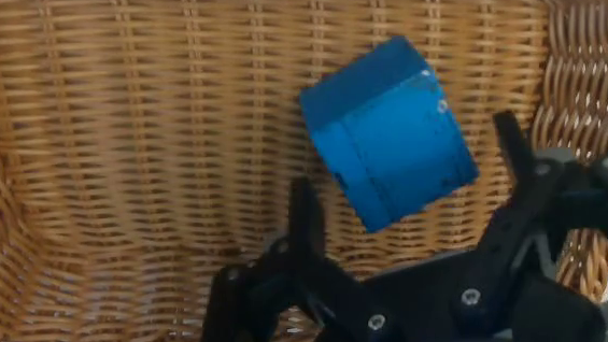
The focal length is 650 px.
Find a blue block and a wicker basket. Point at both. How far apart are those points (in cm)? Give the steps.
Blue block: at (382, 126), depth: about 24.0 cm
Wicker basket: at (138, 137), depth: about 28.9 cm
Gap across the image: about 10.3 cm
Depth gap = 28.9 - 24.0 = 4.9 cm
Distance = sqrt(gap across the image^2 + depth gap^2) = sqrt(10.3^2 + 4.9^2) = 11.4 cm
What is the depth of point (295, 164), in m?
0.30
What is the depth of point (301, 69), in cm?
27.8
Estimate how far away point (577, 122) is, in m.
0.28
